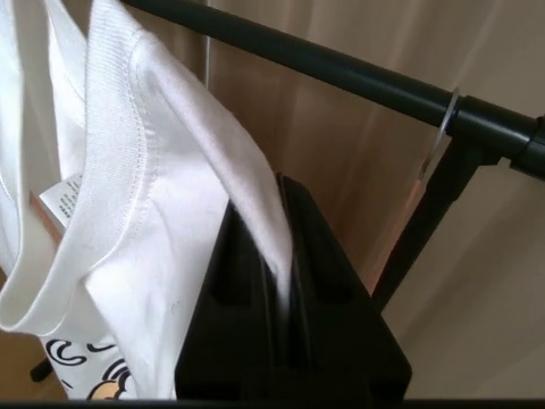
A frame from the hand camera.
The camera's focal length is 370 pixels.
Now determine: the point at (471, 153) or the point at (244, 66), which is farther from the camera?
point at (244, 66)
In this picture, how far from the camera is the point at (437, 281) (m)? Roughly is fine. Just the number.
0.57
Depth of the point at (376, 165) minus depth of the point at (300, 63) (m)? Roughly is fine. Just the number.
0.25
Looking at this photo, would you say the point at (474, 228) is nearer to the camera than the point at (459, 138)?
no
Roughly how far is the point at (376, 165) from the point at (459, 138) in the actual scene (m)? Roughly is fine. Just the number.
0.28
